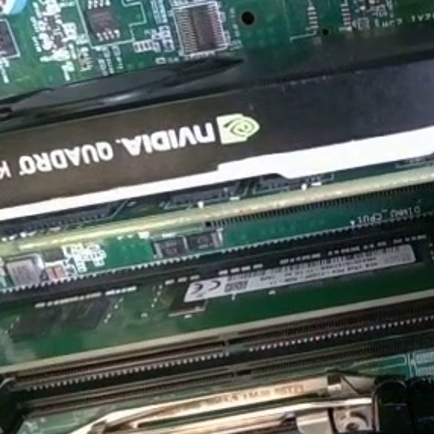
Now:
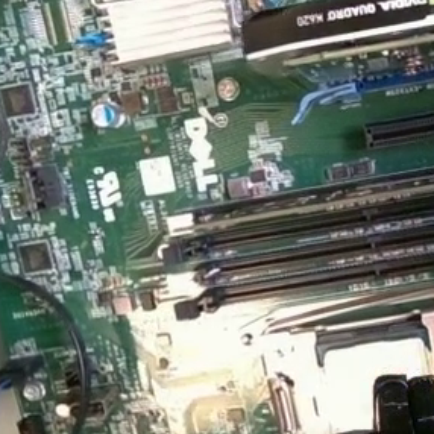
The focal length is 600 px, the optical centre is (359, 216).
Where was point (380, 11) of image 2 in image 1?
[122, 156]
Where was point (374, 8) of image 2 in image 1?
[110, 150]
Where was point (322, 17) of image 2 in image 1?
[8, 168]
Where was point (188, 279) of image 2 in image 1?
out of view
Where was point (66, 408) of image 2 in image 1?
out of view
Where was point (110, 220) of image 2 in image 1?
out of view
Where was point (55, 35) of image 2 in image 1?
out of view
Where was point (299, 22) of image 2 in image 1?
out of view
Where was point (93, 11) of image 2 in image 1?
out of view
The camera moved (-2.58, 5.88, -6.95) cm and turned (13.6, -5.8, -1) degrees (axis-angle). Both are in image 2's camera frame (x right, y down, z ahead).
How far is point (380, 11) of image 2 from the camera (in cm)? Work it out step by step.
Match in image 1: (122, 156)
Lens distortion: small
Without the rotation = (122, 156) rotated by (-13.6, 5.8, 1) degrees = (189, 295)
Parallax in y = 295 - 11 = 284 px
Pixels from centre = 295 - 216 = 79 px
Depth = (focal length · move down - pixels from centre · move ahead) / parallax = (600 · 5.88 - 79 · (-6.95)) / 284 = (3528 - (-549.05)) / 284 = 4077.05 / 284 = 14.4 cm
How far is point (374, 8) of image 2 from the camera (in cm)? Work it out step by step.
Match in image 1: (110, 150)
Lens distortion: small
Without the rotation = (110, 150) rotated by (-13.6, 5.8, 1) degrees = (178, 289)
Parallax in y = 289 - 8 = 281 px
Pixels from centre = 289 - 216 = 73 px
Depth = (focal length · move down - pixels from centre · move ahead) / parallax = (600 · 5.88 - 73 · (-6.95)) / 281 = (3528 - (-507.35)) / 281 = 4035.35 / 281 = 14.4 cm
